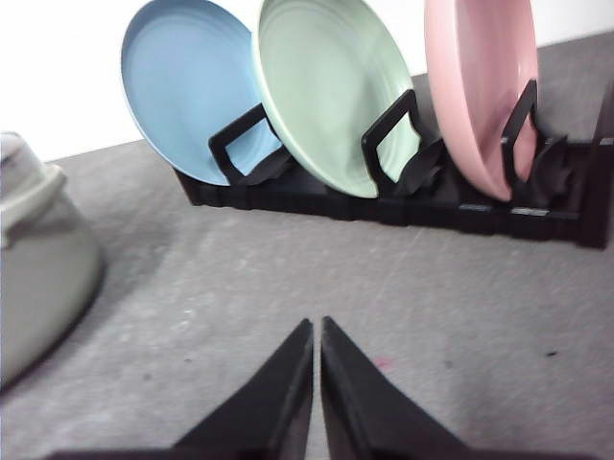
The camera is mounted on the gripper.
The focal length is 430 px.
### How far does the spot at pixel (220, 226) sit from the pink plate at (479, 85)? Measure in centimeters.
The distance is about 27.1 centimeters.

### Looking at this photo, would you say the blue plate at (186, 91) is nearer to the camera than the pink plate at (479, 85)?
no

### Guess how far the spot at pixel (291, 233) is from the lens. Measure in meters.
I'd estimate 0.400 meters.

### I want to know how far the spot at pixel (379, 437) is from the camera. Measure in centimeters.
Estimated at 6.9 centimeters.

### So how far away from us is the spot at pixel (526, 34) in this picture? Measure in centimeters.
Around 36.8 centimeters.

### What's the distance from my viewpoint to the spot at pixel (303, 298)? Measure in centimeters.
Maybe 32.1 centimeters.

